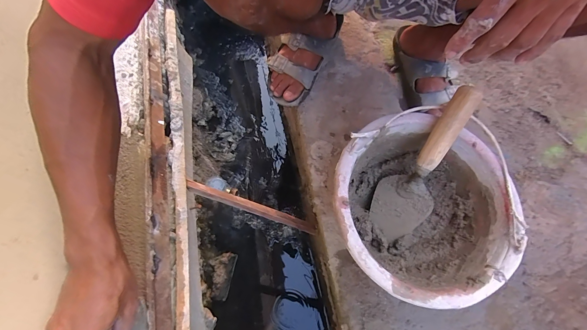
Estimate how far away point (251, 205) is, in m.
0.552
